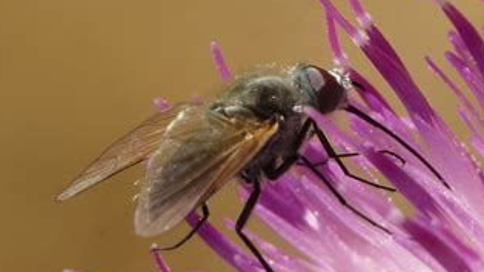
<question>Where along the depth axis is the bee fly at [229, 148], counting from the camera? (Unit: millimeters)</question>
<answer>53</answer>
